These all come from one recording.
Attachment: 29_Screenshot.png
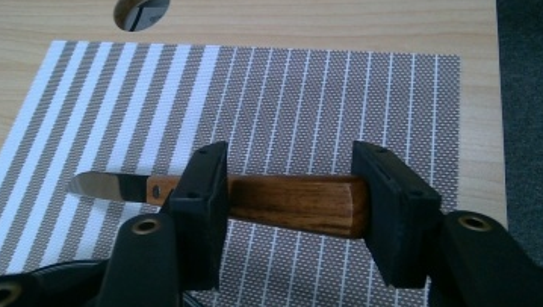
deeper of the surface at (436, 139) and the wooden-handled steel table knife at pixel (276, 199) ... the surface at (436, 139)
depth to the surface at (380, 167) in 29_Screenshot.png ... 3.4 inches
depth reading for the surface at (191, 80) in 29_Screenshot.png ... 8.8 inches
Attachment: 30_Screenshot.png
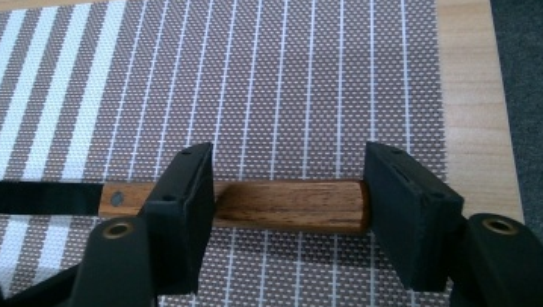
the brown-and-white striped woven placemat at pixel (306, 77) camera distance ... 5.5 inches
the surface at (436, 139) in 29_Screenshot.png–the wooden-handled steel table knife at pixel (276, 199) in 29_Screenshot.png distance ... 4.9 inches
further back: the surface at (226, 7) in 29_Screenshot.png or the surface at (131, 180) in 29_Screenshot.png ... the surface at (226, 7) in 29_Screenshot.png
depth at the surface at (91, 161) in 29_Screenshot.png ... 8.6 inches
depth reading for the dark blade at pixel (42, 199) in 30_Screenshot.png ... 5.7 inches
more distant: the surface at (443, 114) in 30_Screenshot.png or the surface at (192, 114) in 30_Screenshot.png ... the surface at (192, 114) in 30_Screenshot.png
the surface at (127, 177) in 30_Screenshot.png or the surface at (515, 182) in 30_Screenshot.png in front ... the surface at (515, 182) in 30_Screenshot.png
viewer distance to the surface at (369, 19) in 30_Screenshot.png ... 5.6 inches
